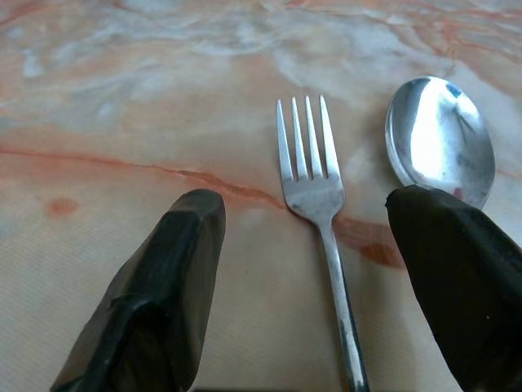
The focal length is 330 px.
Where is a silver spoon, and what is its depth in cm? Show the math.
Pixel: (440, 135)
Opposite edges: (386, 120), (493, 153)
Span in pixels = √((493 - 386)² + (153 - 120)²) = 112 px
True span ≈ 4.0 cm
Distance = focal length · true span / span in pixels = 330 · 4.0 / 112 = 11.8 cm
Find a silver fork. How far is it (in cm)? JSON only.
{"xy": [313, 184], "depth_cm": 12.9}
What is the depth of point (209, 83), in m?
0.171
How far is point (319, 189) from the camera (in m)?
0.128
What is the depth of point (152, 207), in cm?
12.9
